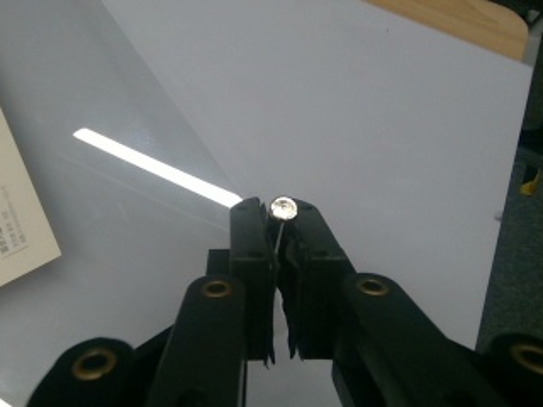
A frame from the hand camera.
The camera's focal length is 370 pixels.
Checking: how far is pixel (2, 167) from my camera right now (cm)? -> 16.0 cm
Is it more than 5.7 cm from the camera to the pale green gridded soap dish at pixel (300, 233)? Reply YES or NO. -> not visible
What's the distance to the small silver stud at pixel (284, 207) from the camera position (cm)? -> 10.1 cm
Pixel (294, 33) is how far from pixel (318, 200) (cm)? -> 12.3 cm
